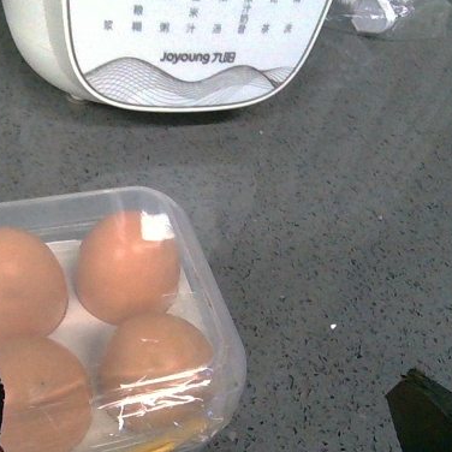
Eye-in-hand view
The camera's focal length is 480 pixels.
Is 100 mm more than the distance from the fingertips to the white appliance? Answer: No
